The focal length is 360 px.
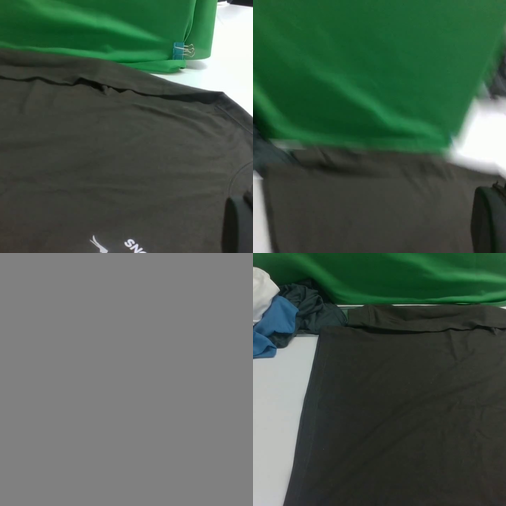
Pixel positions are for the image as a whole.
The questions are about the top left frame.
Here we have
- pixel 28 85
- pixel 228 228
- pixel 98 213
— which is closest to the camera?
pixel 228 228

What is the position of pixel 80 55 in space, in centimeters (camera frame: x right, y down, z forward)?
(-7.7, -11.9, 60.7)

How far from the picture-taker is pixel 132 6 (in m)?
0.578

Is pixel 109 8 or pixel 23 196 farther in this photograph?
pixel 109 8

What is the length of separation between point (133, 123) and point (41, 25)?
25.1cm

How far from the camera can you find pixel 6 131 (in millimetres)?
406

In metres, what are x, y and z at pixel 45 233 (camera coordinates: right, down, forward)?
(-0.066, 0.087, 0.298)

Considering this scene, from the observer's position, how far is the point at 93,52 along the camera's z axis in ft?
2.015

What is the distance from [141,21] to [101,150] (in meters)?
0.281

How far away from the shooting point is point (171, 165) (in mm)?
392

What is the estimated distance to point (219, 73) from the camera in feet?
2.047

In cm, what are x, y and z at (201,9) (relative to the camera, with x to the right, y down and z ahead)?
(12.5, -19.4, 59.6)

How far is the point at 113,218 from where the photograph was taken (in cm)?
32.0

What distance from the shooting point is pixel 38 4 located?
568 millimetres

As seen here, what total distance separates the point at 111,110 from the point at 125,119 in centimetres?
2.7

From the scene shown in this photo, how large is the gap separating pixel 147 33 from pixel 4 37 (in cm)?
23.4

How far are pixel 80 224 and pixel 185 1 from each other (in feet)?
1.335

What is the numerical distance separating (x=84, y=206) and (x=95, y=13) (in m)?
0.360

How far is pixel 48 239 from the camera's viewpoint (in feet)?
0.966

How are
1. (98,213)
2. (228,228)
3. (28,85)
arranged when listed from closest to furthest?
(228,228) → (98,213) → (28,85)

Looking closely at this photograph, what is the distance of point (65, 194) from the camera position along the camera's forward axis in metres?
0.338

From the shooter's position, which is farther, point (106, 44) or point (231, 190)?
point (106, 44)

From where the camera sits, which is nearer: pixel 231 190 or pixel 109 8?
pixel 231 190
